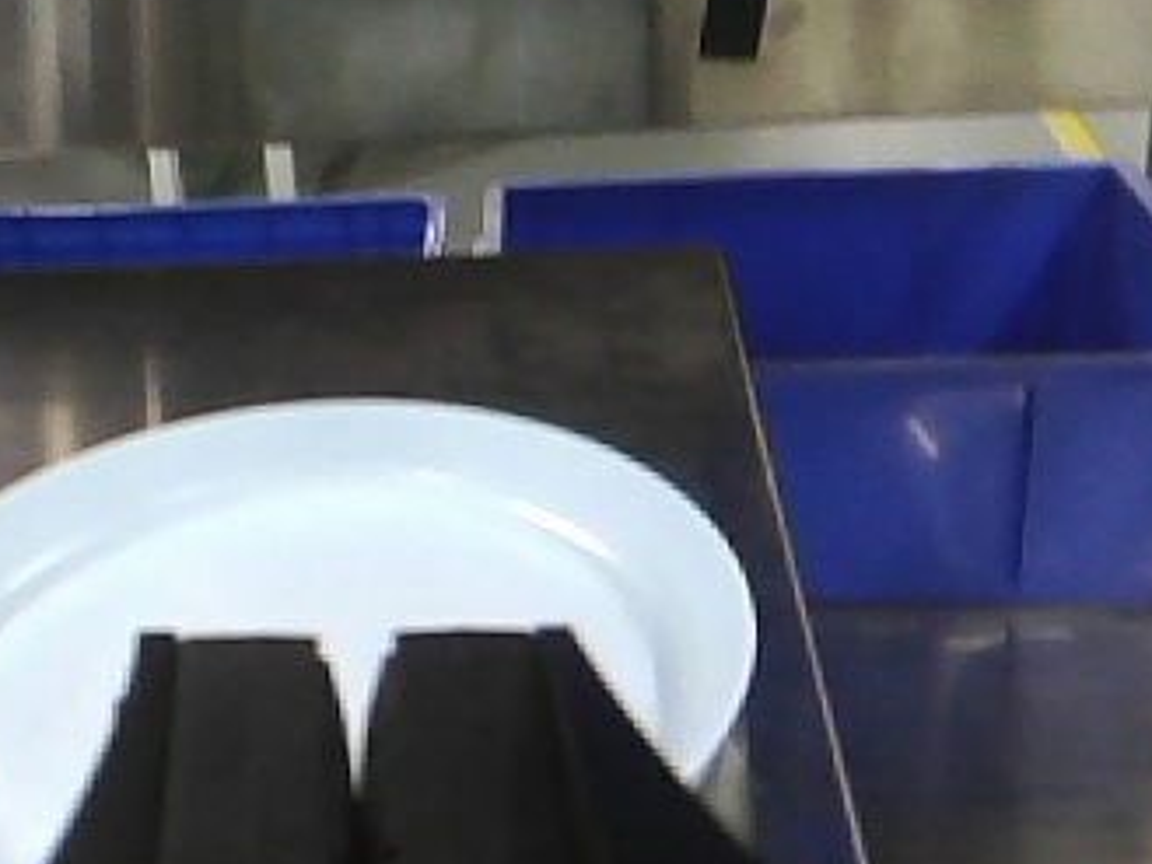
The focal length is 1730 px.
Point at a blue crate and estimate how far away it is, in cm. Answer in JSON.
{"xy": [1017, 369], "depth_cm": 103.6}
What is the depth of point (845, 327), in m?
1.242
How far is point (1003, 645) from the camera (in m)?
1.068
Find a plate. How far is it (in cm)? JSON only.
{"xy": [355, 526], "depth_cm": 41.9}
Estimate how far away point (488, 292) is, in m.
0.554
